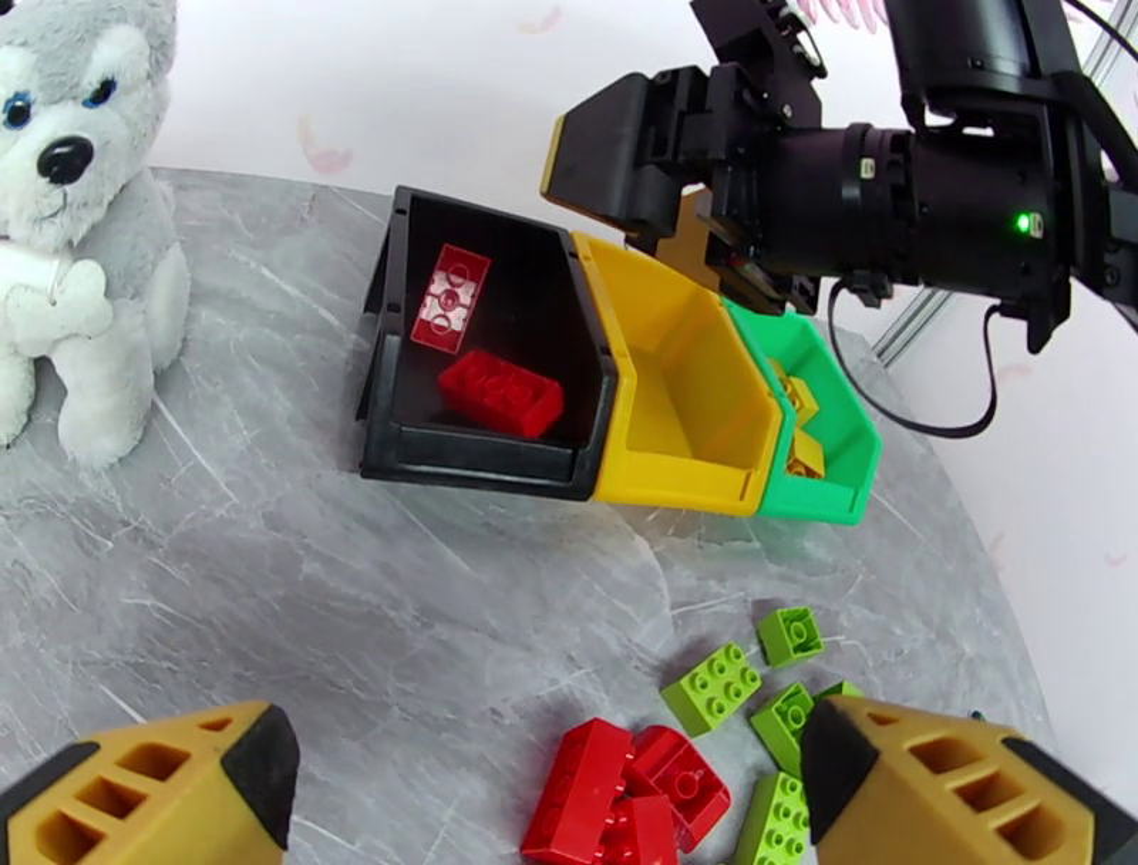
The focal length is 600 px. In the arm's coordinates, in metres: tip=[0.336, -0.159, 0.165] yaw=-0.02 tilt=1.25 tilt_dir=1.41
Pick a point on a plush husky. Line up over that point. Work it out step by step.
Plush husky: at (93, 262)
Spot straight below the gripper: (390, 813)
Offset right in the image ≈ -0.175 m
Offset up in the image ≈ 0.142 m
Image right, in the arm's axes = (cos(yaw), sin(yaw)) = (cos(-0.02), sin(-0.02)) = (1.000, -0.020)
Image up, in the arm's axes = (-sin(yaw), cos(yaw)) = (0.020, 1.000)
Move = offset right · image right + offset up · image up = -0.175 · (1.000, -0.020) + 0.142 · (0.020, 1.000) = (-0.172, 0.145) m
Goal = tip + move = (0.336, -0.159) + (-0.172, 0.145) = (0.164, -0.014) m
Length of the move = √((-0.172)² + 0.145²) = 0.225 m
Lined up before moving (within 0.02 m)? 0.225 ≥ 0.02, so no
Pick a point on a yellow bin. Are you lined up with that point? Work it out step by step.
Yellow bin: at (697, 416)
Spot straight below the gripper: (390, 813)
Offset right in the image ≈ 0.170 m
Offset up in the image ≈ 0.269 m
Image right, in the arm's axes = (cos(yaw), sin(yaw)) = (cos(-0.02), sin(-0.02)) = (1.000, -0.020)
Image up, in the arm's axes = (-sin(yaw), cos(yaw)) = (0.020, 1.000)
Move = offset right · image right + offset up · image up = 0.170 · (1.000, -0.020) + 0.269 · (0.020, 1.000) = (0.175, 0.266) m
Goal = tip + move = (0.336, -0.159) + (0.175, 0.266) = (0.511, 0.107) m
Length of the move = √(0.175² + 0.266²) = 0.318 m
Lined up (within 0.02 m)? 0.318 ≥ 0.02, so no
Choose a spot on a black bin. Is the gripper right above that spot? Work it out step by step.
Black bin: at (535, 316)
Spot straight below the gripper: (390, 813)
Offset right in the image ≈ 0.041 m
Offset up in the image ≈ 0.301 m
Image right, in the arm's axes = (cos(yaw), sin(yaw)) = (cos(-0.02), sin(-0.02)) = (1.000, -0.020)
Image up, in the arm's axes = (-sin(yaw), cos(yaw)) = (0.020, 1.000)
Move = offset right · image right + offset up · image up = 0.041 · (1.000, -0.020) + 0.301 · (0.020, 1.000) = (0.047, 0.300) m
Goal = tip + move = (0.336, -0.159) + (0.047, 0.300) = (0.383, 0.141) m
Length of the move = √(0.047² + 0.300²) = 0.304 m
Lined up (within 0.02 m)? 0.304 ≥ 0.02, so no
